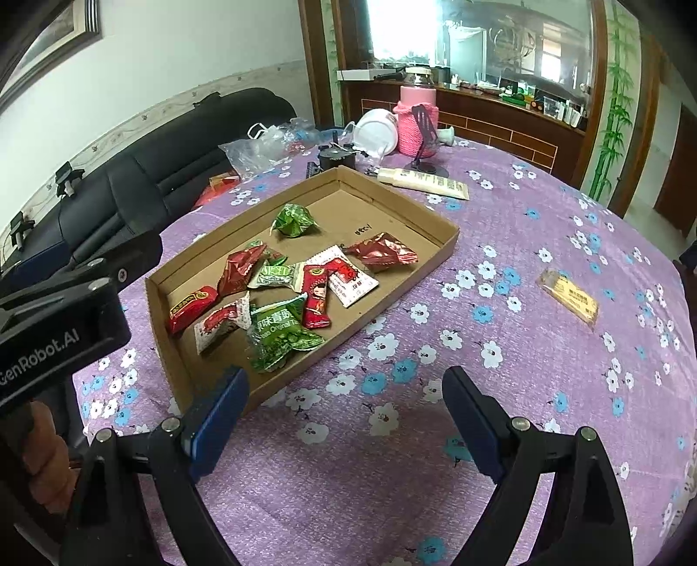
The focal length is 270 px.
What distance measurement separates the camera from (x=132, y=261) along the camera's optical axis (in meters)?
0.082

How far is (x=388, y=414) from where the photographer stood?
18.4cm

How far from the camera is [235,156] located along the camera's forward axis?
2.938 feet

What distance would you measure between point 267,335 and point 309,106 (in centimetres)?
184.0

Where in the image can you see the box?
(440, 244)

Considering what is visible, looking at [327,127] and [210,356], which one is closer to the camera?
[210,356]

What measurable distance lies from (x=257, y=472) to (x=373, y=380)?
0.376ft

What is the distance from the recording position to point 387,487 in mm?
149

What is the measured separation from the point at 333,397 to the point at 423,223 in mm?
205

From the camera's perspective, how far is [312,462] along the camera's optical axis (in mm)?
162

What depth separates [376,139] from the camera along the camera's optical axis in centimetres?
42.9

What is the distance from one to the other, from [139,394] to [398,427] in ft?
0.801

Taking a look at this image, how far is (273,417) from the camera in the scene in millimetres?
184

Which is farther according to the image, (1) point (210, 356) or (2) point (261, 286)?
(2) point (261, 286)

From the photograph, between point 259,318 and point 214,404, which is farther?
point 259,318

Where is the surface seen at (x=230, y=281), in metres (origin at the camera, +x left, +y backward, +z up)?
(0.116, -0.253, 0.013)

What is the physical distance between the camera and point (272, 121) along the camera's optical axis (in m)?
1.144

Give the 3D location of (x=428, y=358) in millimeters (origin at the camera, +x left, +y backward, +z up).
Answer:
(-68, -209, -54)
